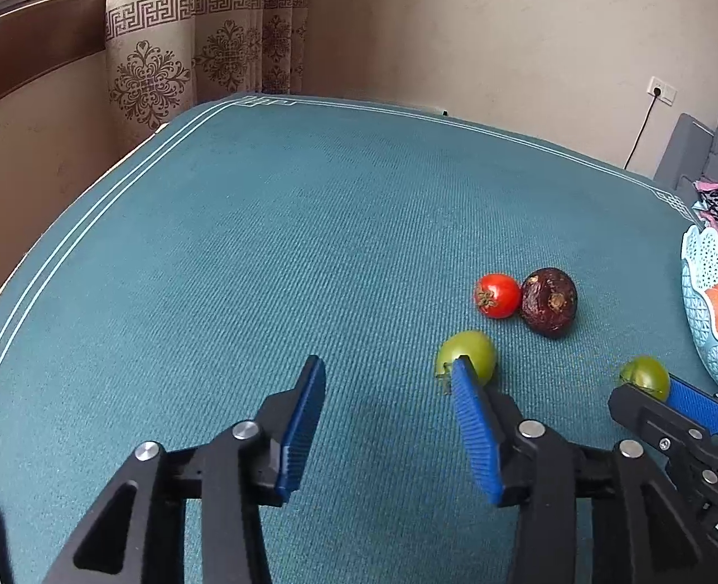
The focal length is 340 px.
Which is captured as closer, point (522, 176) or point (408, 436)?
point (408, 436)

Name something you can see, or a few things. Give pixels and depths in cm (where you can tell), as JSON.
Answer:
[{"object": "teal cloth", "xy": [278, 248], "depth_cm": 21.3}, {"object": "lighter green tomato", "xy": [471, 352]}]

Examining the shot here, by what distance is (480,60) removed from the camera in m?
1.04

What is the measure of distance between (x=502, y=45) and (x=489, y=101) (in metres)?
0.25

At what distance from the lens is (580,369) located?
171mm

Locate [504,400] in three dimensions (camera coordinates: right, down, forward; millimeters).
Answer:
(42, 32, 91)

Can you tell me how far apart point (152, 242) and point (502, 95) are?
1387mm

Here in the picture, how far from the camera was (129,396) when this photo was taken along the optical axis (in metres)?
0.14

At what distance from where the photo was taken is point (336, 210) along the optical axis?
0.25 m

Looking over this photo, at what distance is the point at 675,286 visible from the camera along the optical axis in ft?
0.76

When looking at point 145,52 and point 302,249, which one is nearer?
point 302,249

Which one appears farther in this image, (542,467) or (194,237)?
(194,237)

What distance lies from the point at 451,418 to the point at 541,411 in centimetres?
5.2

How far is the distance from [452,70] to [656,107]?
39.58 inches

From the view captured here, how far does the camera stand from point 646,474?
5.0 cm

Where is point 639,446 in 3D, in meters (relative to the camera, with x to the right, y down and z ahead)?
(0.069, 0.040, 0.058)

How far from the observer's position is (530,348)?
0.590 feet

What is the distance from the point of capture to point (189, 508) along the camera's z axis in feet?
0.36
